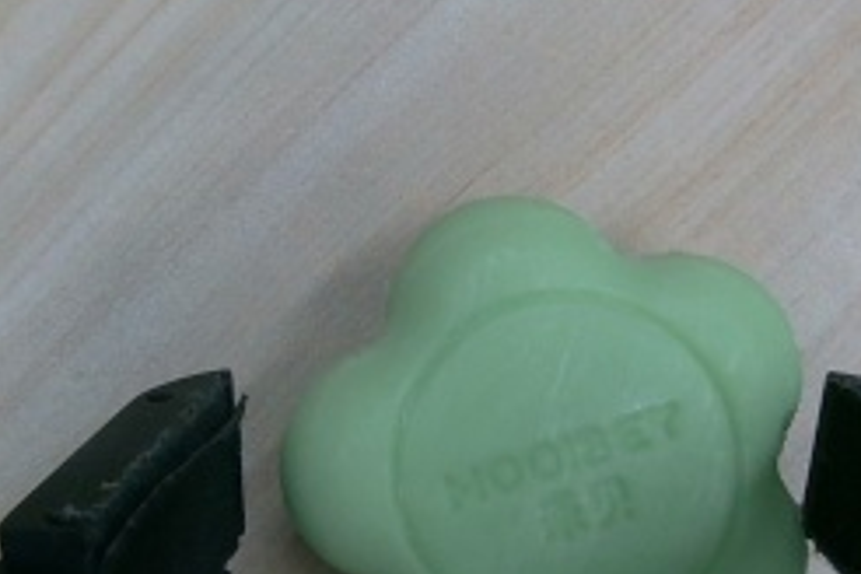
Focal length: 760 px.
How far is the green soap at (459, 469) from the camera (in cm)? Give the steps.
True size ≈ 5.6 cm
Endpoints: (284, 473), (774, 463)
Size in the image = √((774 − 284)² + (473 − 463)²) = 490 px
Distance = focal length × true size ÷ size in the image = 760 × 5.6 ÷ 490 = 8.7 cm
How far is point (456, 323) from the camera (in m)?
0.09
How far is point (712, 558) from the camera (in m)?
0.08
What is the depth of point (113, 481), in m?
0.07
